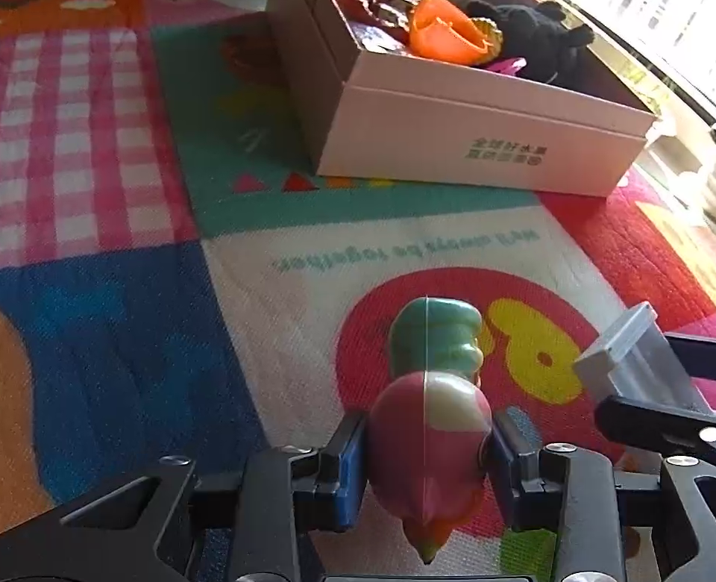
[request] What's the length of the vector from the pink cardboard box at (x=482, y=133) to the colourful play mat at (x=50, y=156)? I need it in centimetres.
[reply] 20.3 cm
[request] What's the length of the vector from the point at (x=559, y=54) to the point at (x=287, y=268)? I need it in centimetres.
[reply] 22.8 cm
[request] What's the length of the vector from the point at (x=185, y=498) to the point at (x=683, y=139)? I need it in centimetres.
[reply] 217.5 cm
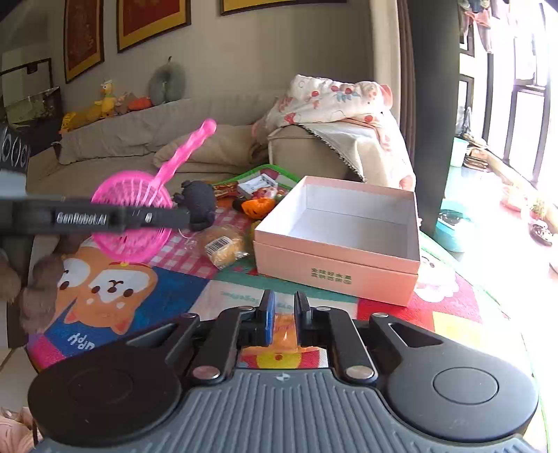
[request] What's the length of the vector from the point at (x=204, y=319) to the wrapped bun at (x=223, y=246)? I need it in centimetres.
[reply] 9.5 cm
[request] What's the length of the vector from the orange toy at (x=258, y=207) to the open pink box at (x=338, y=251)? I need it in centimetres.
[reply] 20.4 cm
[request] What's the length of the vector from the colourful play mat at (x=167, y=293) to the beige sofa at (x=314, y=153)? I need it in centimetres.
[reply] 39.9 cm
